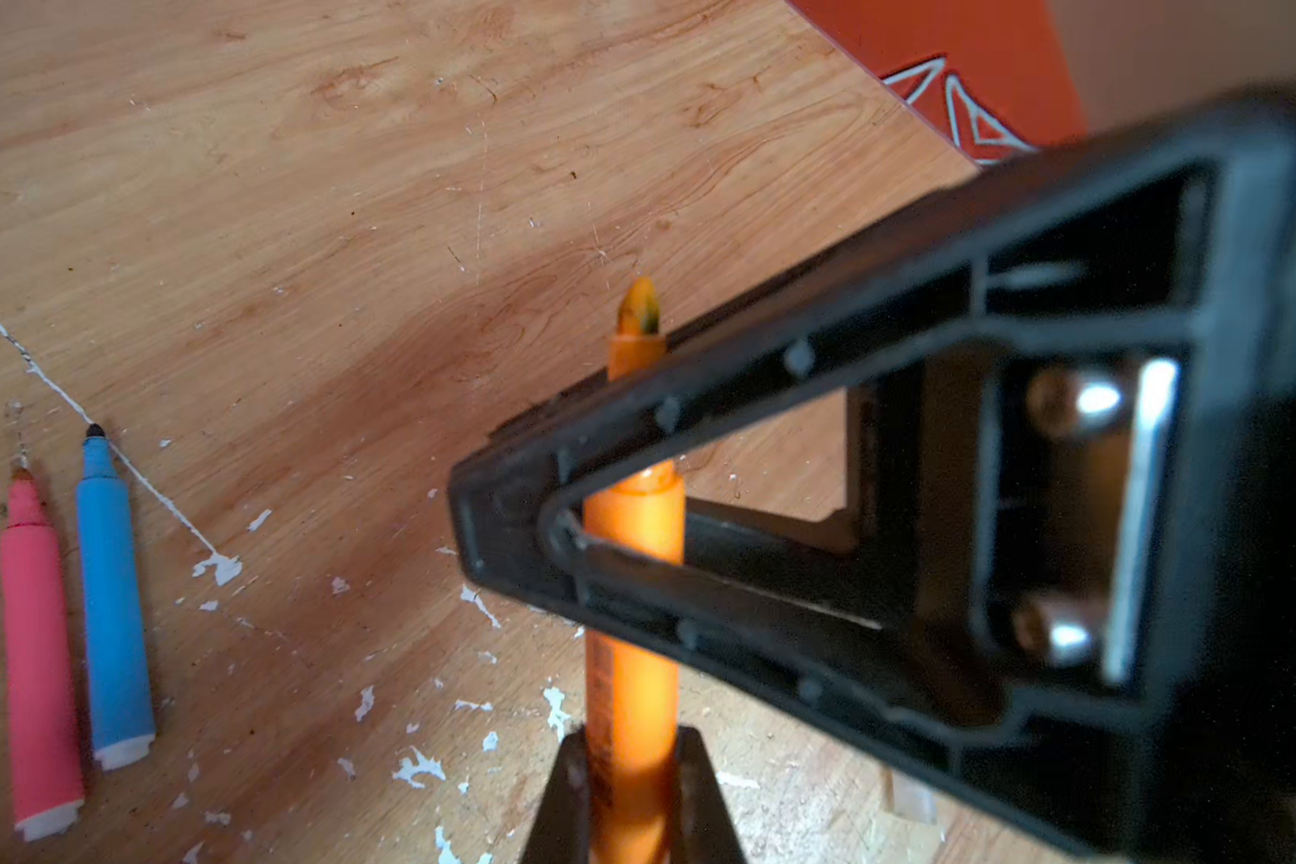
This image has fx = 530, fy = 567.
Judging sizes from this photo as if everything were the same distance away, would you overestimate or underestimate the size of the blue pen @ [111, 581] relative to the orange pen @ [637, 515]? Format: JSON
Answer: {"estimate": "underestimate"}
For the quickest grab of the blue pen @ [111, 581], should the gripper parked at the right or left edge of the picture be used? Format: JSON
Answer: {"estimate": "left"}
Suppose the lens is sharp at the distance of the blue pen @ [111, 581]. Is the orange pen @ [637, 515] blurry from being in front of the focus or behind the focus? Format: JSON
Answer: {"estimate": "in front of the focus"}
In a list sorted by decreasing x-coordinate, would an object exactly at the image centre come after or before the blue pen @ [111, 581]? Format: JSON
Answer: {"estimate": "before"}
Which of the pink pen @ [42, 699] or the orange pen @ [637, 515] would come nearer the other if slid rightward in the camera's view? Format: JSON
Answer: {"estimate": "the pink pen"}
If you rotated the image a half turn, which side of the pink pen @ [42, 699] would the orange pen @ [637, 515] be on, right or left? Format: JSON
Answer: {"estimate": "left"}
